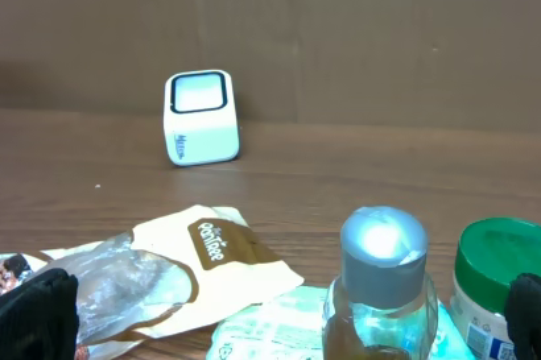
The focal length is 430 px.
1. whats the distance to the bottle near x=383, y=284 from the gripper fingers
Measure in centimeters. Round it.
6 cm.
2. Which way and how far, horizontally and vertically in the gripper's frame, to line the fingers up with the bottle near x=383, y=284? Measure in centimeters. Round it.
Right 3 cm, down 3 cm.
